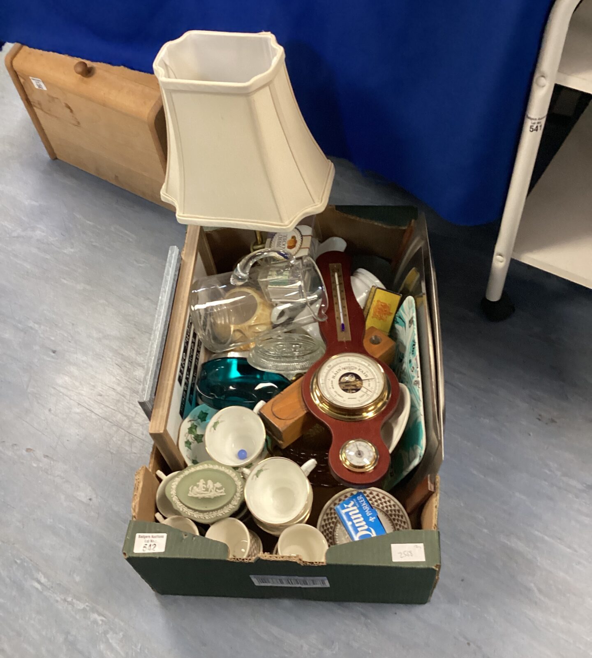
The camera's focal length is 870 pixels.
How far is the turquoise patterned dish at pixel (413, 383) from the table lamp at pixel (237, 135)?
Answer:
Around 39.1 centimeters.
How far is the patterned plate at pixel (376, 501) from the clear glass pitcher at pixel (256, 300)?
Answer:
Around 33.7 centimeters.
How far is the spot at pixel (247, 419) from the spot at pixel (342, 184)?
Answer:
Around 58.5 centimeters.
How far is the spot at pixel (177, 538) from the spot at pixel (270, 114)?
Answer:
Around 51.2 centimeters.
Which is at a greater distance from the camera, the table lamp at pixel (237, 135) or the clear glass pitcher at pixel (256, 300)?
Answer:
The clear glass pitcher.
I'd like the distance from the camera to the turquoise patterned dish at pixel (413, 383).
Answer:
Around 114.5 centimeters.
